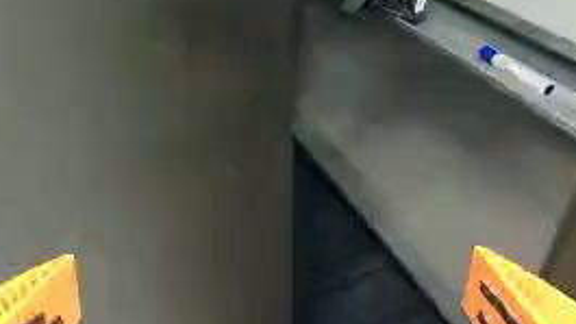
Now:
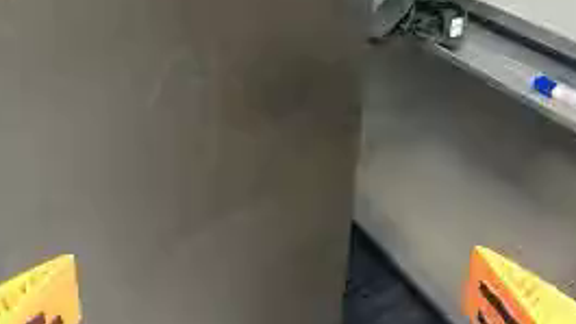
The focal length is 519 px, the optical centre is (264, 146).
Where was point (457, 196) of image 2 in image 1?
[431, 168]
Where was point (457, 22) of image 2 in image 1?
[421, 0]
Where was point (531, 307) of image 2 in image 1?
on the gripper
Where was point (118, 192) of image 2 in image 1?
[61, 77]
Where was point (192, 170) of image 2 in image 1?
[125, 73]
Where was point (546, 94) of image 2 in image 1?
[488, 62]
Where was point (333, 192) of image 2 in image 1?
[270, 124]
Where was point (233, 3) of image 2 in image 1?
out of view
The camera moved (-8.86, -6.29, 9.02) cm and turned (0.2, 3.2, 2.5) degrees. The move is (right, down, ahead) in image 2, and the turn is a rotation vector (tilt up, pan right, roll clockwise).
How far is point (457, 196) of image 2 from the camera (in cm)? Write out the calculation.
In image 1: (431, 168)
Lens distortion: small
Corrected for the turn = (431, 168) rotated by (-0.2, -3.2, -2.5) degrees = (400, 163)
Parallax in x = 400 - 457 = -57 px
Pixels from centre = 400 - 264 = 136 px
Depth = (focal length * move right - pixels from centre * move ahead) / parallax = (519 * (-8.86) - 136 * 9.02) / (-57) = (-4598.34 - 1226.72) / (-57) = -5825.06 / (-57) = 102.2 cm
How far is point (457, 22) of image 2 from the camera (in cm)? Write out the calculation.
In image 1: (421, 0)
Lens distortion: small
Corrected for the turn = (421, 0) rotated by (-0.2, -3.2, -2.5) degrees = (383, -2)
Parallax in x = 383 - 457 = -74 px
Pixels from centre = 383 - 264 = 119 px
Depth = (focal length * move right - pixels from centre * move ahead) / parallax = (519 * (-8.86) - 119 * 9.02) / (-74) = (-4598.34 - 1073.38) / (-74) = -5671.72 / (-74) = 76.6 cm
